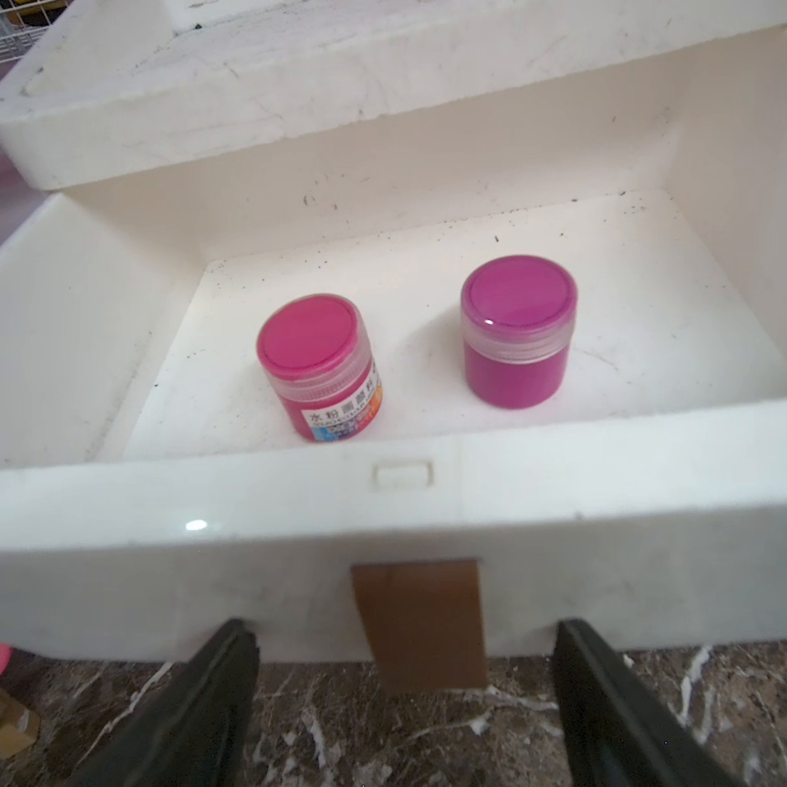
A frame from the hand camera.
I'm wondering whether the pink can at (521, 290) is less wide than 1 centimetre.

No

